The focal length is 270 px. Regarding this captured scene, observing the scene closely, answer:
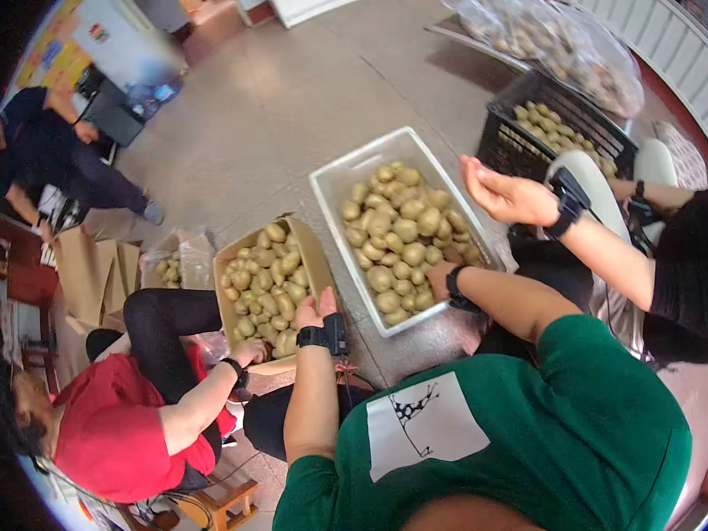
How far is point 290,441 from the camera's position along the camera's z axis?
1.207 ft

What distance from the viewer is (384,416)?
301 mm

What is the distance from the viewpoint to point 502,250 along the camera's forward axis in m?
0.800

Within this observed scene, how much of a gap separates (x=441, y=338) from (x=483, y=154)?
2.123ft

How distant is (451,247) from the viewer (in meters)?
0.665

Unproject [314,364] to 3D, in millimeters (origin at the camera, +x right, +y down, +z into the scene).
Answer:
(-69, 164, 435)

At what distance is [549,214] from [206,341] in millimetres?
1047

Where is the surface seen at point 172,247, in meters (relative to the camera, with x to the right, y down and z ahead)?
(-0.759, -0.068, 0.946)

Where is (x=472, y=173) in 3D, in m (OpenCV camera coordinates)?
(0.141, -0.112, 0.294)

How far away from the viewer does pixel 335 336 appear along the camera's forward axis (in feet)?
1.429

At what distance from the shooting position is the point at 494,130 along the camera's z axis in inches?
26.61

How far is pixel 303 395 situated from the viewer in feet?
1.346

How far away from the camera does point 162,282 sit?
1000 mm

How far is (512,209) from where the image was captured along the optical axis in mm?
280
